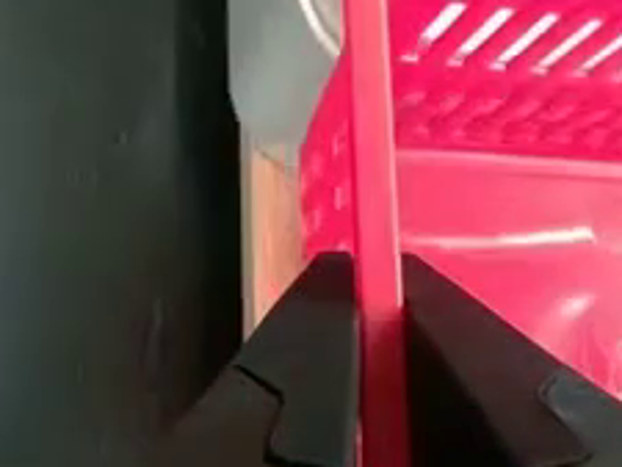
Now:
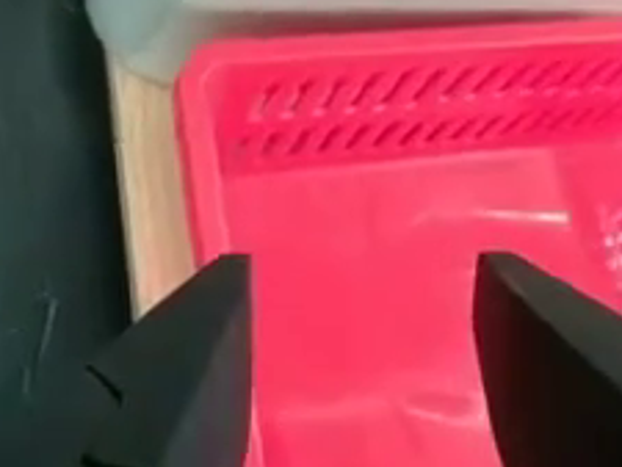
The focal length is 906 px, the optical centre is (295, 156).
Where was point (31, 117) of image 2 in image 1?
[157, 143]
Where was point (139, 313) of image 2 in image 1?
[255, 339]
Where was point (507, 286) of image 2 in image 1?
on the gripper
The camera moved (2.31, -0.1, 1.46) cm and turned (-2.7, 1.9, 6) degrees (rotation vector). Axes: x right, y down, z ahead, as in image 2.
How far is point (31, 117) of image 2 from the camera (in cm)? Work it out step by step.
Same point in image 1: (157, 143)
Lens distortion: small
Corrected for the turn = (157, 143) rotated by (2.7, -1.9, -6) degrees = (123, 116)
Shift in x = 123 - 31 = 92 px
Pixels from centre = 123 - 295 = -172 px
Depth = (focal length × move right - pixels from centre × move ahead) / shift = (906 × 2.31 - (-172) × 1.46) / 92 = (2092.86 - (-251.12)) / 92 = 2343.98 / 92 = 25.5 cm
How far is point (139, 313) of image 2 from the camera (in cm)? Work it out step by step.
Same point in image 1: (255, 339)
Lens distortion: small
Corrected for the turn = (255, 339) rotated by (2.7, -1.9, -6) degrees = (242, 300)
Shift in x = 242 - 139 = 103 px
Pixels from centre = 242 - 295 = -53 px
Depth = (focal length × move right - pixels from centre × move ahead) / shift = (906 × 2.31 - (-53) × 1.46) / 103 = (2092.86 - (-77.38)) / 103 = 2170.24 / 103 = 21.1 cm
